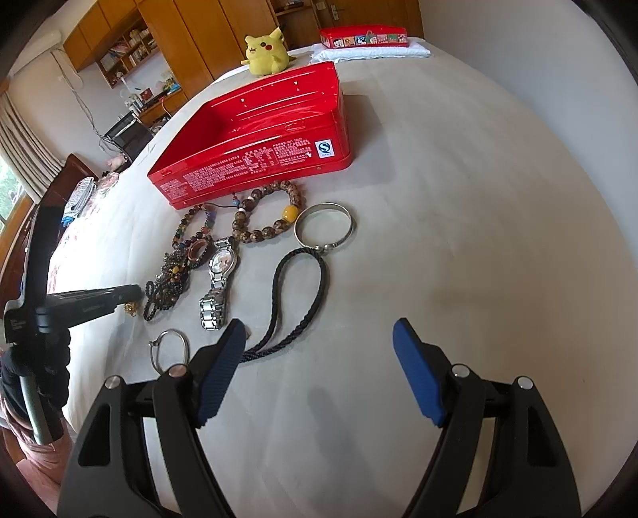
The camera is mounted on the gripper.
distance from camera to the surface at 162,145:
49 cm
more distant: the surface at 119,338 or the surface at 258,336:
the surface at 119,338
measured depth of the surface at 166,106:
179 cm
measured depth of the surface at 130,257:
27 cm
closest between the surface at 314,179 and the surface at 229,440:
the surface at 229,440
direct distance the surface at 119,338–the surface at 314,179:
29 cm
